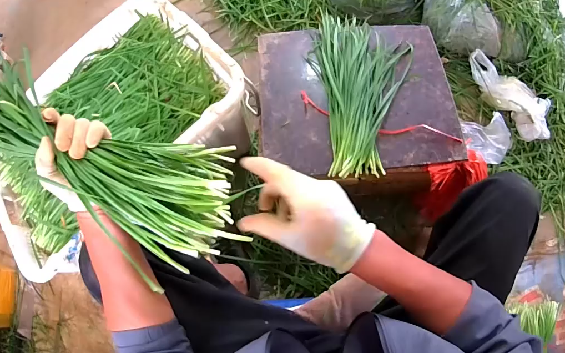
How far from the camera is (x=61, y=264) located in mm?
599

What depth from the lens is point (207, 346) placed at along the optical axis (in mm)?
475

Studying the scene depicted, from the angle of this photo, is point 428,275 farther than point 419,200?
No

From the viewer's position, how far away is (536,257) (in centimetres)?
83.7

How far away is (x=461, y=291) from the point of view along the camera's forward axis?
14.06 inches

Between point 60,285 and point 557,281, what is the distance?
5.382 ft

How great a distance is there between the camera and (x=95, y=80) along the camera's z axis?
735 millimetres

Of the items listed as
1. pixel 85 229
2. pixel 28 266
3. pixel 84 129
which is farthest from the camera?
pixel 28 266

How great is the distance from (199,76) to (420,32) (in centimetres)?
56.2

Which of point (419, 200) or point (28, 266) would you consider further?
point (419, 200)

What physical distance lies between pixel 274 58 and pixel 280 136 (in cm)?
20.4

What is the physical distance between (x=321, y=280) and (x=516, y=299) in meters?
0.600

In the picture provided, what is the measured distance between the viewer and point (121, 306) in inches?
14.91

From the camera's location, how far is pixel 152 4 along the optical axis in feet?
2.490

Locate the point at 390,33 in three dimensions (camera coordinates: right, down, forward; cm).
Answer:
(26.7, -34.6, 75.3)

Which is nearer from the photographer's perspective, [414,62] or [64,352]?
[414,62]

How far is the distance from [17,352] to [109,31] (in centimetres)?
121.1

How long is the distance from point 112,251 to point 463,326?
442mm

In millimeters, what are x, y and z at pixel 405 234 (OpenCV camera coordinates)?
(331, 161, 871)

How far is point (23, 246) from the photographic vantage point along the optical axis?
62.7 cm

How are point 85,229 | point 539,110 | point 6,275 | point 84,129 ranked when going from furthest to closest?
point 6,275, point 539,110, point 85,229, point 84,129

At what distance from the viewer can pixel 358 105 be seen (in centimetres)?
67.1

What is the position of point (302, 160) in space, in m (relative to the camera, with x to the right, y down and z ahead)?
(0.040, -0.031, 0.687)
